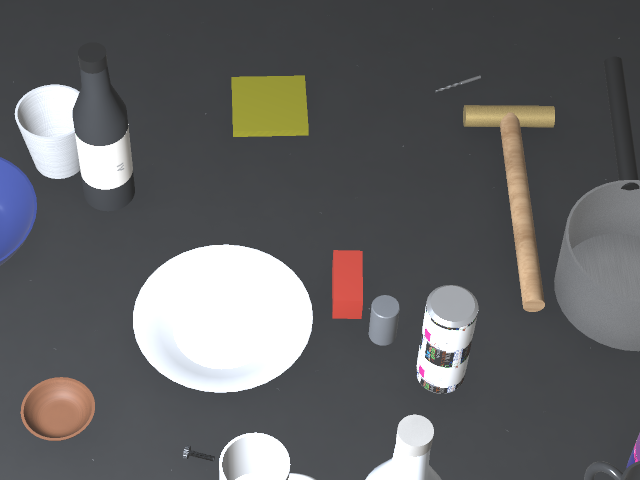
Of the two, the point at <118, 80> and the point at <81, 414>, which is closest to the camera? The point at <81, 414>.
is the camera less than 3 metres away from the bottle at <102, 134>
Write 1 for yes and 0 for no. 1
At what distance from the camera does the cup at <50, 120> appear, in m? Approximately 1.75 metres.
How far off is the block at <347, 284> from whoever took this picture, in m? Approximately 1.62 metres.
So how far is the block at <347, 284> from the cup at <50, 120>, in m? Approximately 0.42 metres.
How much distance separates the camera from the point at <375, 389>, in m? Approximately 1.58 metres.
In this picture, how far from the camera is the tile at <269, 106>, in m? Approximately 1.81 metres.
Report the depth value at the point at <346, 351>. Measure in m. Approximately 1.61 metres.
